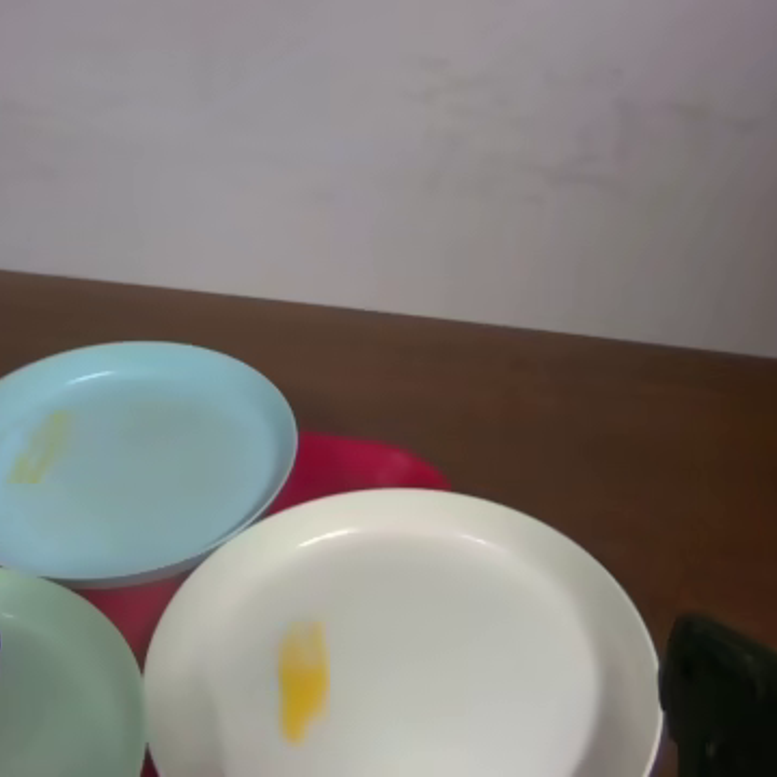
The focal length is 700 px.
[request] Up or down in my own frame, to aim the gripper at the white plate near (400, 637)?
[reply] down
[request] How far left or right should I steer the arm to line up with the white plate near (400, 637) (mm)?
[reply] right by 30 mm
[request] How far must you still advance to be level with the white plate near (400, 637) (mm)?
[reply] about 146 mm
